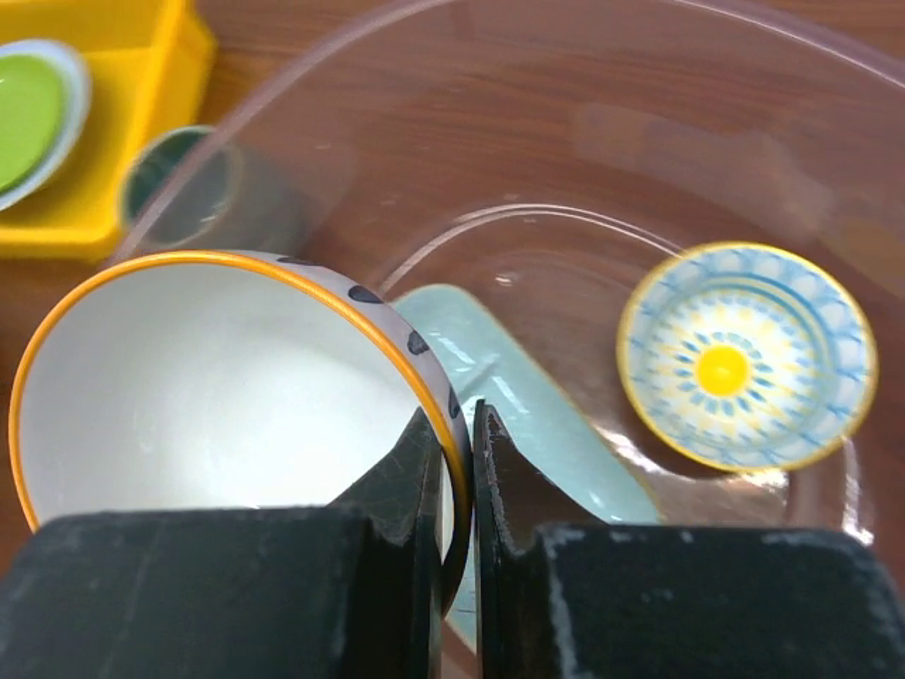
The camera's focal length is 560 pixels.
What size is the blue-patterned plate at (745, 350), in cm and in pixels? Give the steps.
True size ≈ 12.4 cm
Opposite edges: (618, 363), (874, 348)
Size in pixels = √((874 - 618)² + (363 - 348)²) = 256 px
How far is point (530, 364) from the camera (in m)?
0.341
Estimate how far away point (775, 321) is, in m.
0.320
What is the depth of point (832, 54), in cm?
21.5
